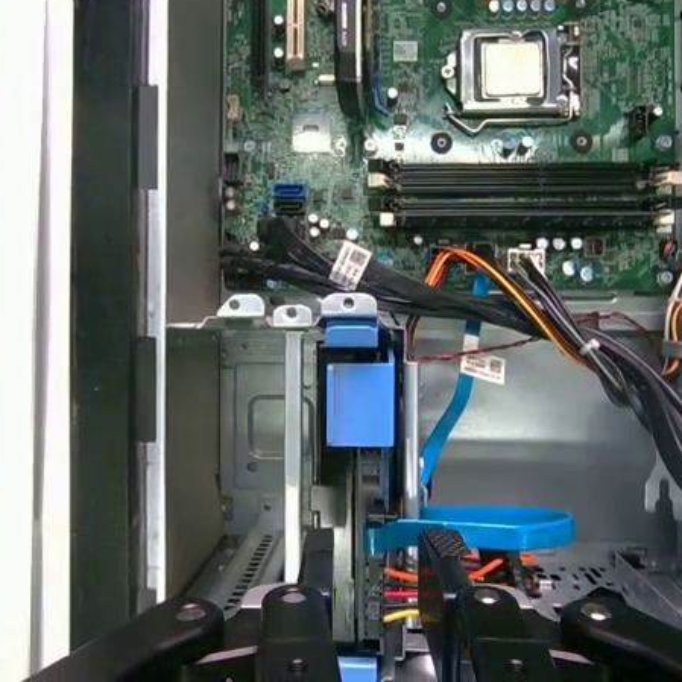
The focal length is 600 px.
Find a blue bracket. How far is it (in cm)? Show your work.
Pixel: (491, 529)
Opposite edges: (366, 530), (573, 526)
Apparent size = √((573 − 366)² + (530 − 526)²) = 207 px
Actual size ≈ 6.6 cm
Distance = focal length × actual size / apparent size = 600 × 6.6 / 207 = 19.1 cm
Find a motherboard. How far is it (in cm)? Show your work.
Pixel: (424, 104)
Opposite edges: (225, 123), (675, 123)
Apparent size = 675 − 225 = 450 px
Actual size ≈ 24.7 cm
Distance = focal length × actual size / apparent size = 600 × 24.7 / 450 = 32.9 cm
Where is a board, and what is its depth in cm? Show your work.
Pixel: (289, 135)
Opposite edges: (226, 114), (675, 124)
Apparent size = √((675 − 226)² + (124 − 114)²) = 449 px
Actual size ≈ 24.6 cm
Distance = focal length × actual size / apparent size = 600 × 24.6 / 449 = 32.9 cm
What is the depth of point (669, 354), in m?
0.303
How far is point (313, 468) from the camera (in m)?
0.195
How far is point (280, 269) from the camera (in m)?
0.280
